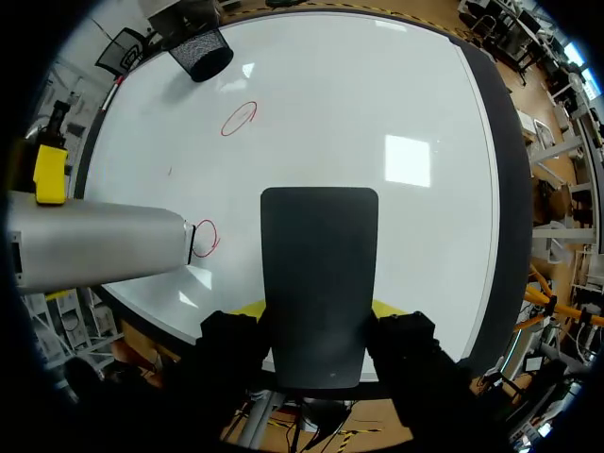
Please work out how wide the eraser @ (x=320, y=274) is. In cm, please. I'd say 5.2 cm.
